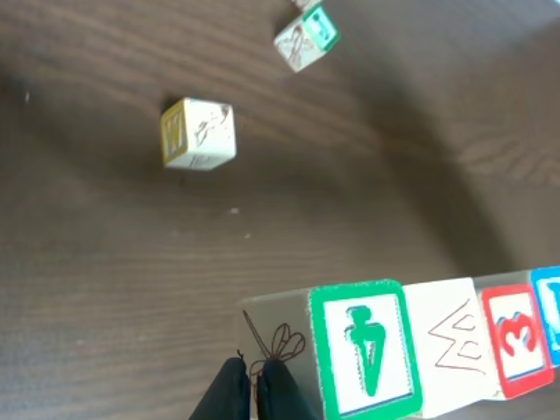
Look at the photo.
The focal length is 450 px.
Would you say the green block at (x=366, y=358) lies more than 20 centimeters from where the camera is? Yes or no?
no
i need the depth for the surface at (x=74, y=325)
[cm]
approximately 20.8 centimeters
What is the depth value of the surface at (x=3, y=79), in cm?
approximately 21.0 centimeters
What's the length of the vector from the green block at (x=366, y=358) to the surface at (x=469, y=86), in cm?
approximately 51.9 centimeters
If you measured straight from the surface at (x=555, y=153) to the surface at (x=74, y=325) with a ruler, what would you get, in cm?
approximately 70.8 centimeters
